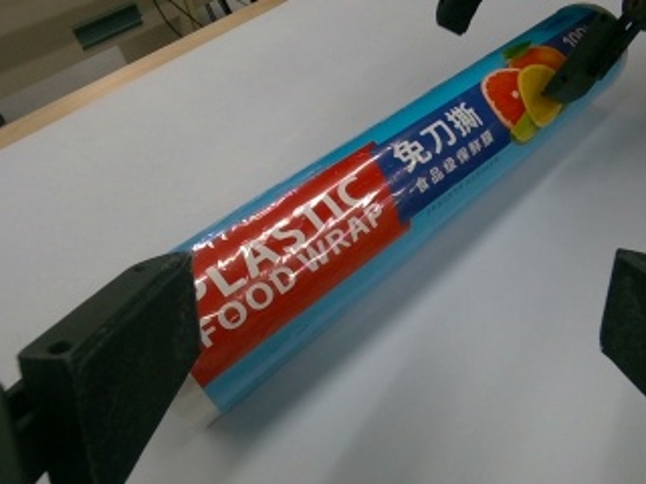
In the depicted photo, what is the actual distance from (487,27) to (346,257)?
0.324m

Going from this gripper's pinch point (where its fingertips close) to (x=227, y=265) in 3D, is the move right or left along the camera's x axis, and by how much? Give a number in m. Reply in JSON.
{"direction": "left", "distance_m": 0.050}

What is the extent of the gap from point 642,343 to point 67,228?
29.0 centimetres

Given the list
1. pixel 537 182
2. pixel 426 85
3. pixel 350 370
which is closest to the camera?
pixel 350 370

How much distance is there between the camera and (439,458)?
0.493ft

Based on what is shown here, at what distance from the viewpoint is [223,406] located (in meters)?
0.159

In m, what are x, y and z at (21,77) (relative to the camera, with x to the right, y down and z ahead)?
(-0.765, -0.419, 1.159)

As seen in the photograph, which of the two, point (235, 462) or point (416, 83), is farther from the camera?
point (416, 83)

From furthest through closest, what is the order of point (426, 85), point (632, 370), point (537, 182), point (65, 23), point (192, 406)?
point (65, 23) → point (426, 85) → point (537, 182) → point (192, 406) → point (632, 370)

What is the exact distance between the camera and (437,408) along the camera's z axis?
162 mm

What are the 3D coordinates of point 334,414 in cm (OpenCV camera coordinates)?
(0.4, 6.6, 16.8)

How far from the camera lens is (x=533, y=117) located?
0.209 meters

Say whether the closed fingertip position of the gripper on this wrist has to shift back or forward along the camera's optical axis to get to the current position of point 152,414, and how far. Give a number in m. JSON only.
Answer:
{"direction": "back", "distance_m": 0.035}

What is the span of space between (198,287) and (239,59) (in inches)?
12.68

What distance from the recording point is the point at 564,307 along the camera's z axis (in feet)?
0.595

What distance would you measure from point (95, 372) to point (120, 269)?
0.636 feet

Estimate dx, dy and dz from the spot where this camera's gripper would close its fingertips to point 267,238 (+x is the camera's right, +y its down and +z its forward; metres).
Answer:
(-0.037, -0.009, 0.049)

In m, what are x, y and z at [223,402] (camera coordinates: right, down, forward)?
(-0.035, 0.057, 0.157)

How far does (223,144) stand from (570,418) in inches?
10.34

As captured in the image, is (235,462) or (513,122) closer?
(235,462)

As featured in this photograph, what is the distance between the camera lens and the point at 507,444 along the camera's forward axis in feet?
0.489

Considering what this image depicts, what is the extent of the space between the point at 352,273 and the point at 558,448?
0.095 metres

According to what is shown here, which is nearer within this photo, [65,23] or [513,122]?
[513,122]

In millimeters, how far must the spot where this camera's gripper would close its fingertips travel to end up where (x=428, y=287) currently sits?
94

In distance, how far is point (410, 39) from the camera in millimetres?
387

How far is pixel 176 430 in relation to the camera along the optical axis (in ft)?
0.572

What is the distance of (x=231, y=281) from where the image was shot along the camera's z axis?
6.05 inches
